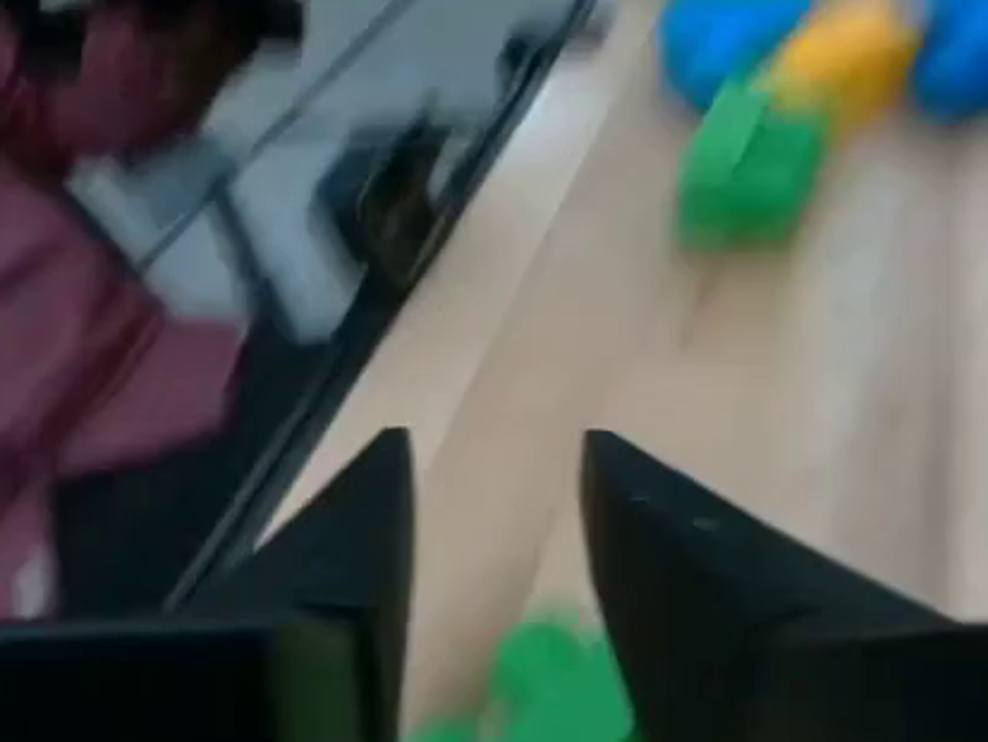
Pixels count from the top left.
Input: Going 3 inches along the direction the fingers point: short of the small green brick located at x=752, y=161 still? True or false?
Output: true
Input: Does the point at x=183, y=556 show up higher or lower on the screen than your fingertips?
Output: lower
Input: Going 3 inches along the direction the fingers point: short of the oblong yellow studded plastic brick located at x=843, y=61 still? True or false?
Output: true
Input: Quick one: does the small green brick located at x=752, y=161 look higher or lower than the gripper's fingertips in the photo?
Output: higher
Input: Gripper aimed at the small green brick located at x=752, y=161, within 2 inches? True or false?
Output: false
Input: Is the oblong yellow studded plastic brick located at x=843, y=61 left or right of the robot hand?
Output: right
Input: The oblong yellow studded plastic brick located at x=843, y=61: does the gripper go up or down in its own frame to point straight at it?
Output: up
